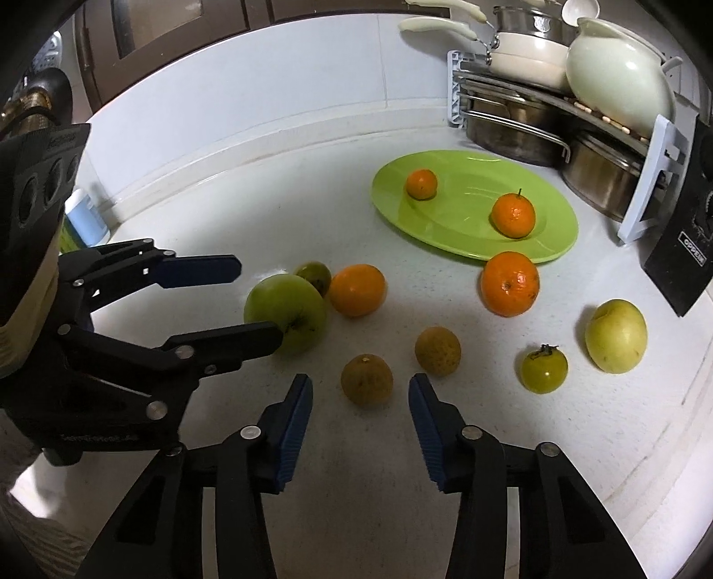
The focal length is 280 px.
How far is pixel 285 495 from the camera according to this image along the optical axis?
11.9 cm

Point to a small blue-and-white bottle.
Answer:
(87, 218)

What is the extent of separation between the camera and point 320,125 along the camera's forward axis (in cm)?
40.6

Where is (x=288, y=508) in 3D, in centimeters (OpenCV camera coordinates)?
(-3.9, 10.8, 11.4)

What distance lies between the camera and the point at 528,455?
0.065m

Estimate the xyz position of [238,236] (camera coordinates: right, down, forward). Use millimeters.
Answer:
(-131, -75, 268)

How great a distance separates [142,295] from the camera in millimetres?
234

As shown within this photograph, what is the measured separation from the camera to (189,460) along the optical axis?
6.1 cm

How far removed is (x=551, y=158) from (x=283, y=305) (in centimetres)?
44.9

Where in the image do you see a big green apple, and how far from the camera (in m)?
(286, 311), 0.146 m

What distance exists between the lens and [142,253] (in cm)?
12.3

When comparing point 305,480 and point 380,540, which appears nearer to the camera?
point 380,540

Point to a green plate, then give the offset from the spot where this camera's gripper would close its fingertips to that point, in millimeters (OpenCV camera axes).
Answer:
(553, 249), offset (159, -84, 56)

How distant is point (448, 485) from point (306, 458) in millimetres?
95

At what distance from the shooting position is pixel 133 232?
346 millimetres

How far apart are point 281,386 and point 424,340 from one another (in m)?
0.091

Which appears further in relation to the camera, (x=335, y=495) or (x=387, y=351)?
(x=387, y=351)

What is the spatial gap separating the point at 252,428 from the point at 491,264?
0.537 ft

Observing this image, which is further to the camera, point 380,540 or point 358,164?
point 358,164

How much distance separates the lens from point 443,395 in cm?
14.7

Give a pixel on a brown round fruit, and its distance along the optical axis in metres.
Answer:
[367, 379], 0.135 metres
